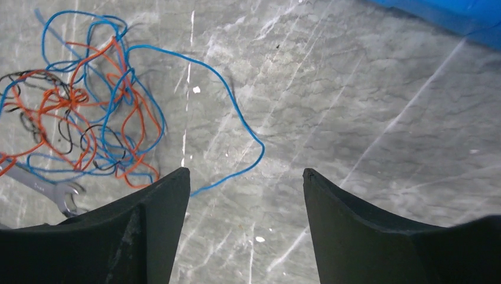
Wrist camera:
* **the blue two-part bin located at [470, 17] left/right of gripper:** Right
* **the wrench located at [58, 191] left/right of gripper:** Left
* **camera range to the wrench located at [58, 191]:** 12.2 in
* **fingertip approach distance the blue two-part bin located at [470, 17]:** 2.6 in
